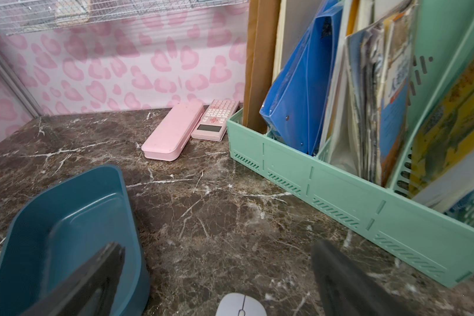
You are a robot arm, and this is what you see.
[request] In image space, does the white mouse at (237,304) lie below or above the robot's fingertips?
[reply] below
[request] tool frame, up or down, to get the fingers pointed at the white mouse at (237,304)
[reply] down
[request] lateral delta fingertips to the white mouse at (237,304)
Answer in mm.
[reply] right 25 millimeters
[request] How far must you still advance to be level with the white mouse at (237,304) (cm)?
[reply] approximately 6.0 centimeters
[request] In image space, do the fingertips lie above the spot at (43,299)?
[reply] yes
